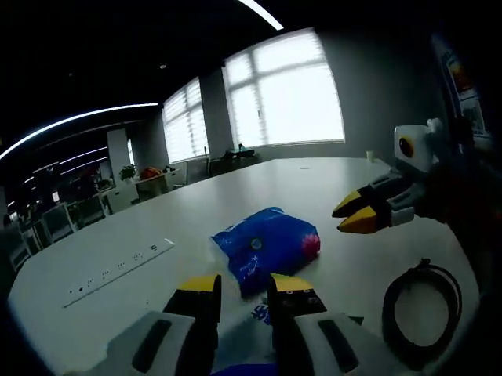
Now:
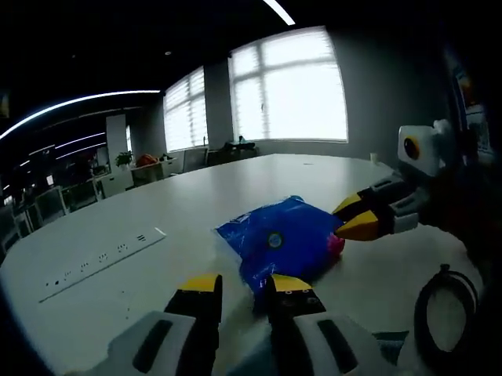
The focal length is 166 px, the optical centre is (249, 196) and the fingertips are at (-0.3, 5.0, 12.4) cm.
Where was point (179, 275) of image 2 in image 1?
[184, 278]
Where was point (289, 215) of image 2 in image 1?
[266, 224]
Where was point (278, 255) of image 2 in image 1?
[261, 256]
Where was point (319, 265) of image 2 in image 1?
[298, 261]
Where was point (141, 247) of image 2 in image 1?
[153, 256]
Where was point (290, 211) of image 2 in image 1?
[268, 220]
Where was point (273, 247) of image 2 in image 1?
[255, 249]
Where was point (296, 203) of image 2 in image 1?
[273, 213]
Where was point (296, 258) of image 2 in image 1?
[275, 258]
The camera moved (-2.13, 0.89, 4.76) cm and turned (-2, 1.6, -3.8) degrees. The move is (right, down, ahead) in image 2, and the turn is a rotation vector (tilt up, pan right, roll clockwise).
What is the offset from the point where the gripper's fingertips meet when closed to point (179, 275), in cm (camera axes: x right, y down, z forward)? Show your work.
Match in image 1: (184, 278)
Lens distortion: too large to triangulate
Depth ≈ 17.6 cm
Right of the camera ≈ -8.7 cm
Down from the camera ≈ 9.8 cm
From the fingertips = (right, down, depth) - fingertips = (-8.7, 9.8, 17.6) - (-0.3, 5.0, 12.4) = (-8.4, 4.8, 5.2) cm
Between the fingers? no
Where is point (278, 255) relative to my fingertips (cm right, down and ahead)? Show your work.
Match in image 1: (261, 256)
Lens distortion: too large to triangulate
Depth ≈ 14.5 cm
Right of the camera ≈ 2.7 cm
Down from the camera ≈ 5.5 cm
From the fingertips = (right, down, depth) - fingertips = (2.7, 5.5, 14.5) - (-0.3, 5.0, 12.4) = (3.0, 0.5, 2.1) cm
Between the fingers? no
